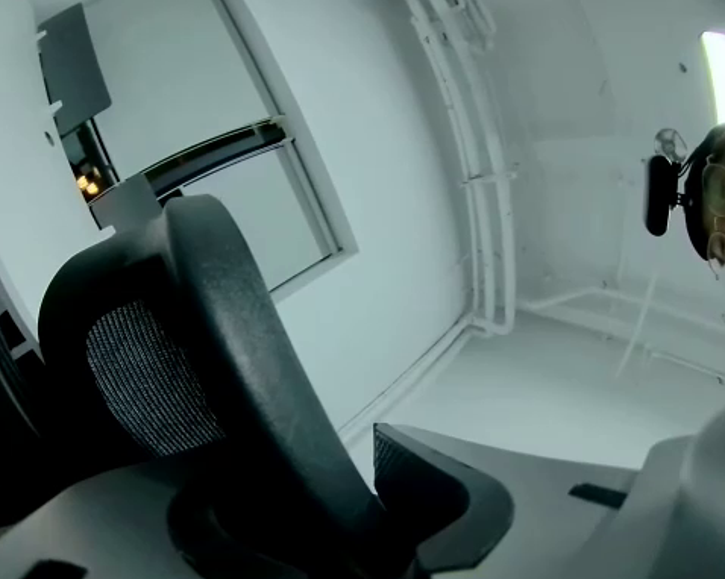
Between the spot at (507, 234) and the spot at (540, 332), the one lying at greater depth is the spot at (540, 332).
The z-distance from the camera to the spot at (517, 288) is 2.15 meters.
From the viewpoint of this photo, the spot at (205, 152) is 0.88 meters away.
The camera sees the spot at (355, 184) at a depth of 1.19 meters.
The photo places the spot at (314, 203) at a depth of 1.23 meters.
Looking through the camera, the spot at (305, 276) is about 1.21 meters away.
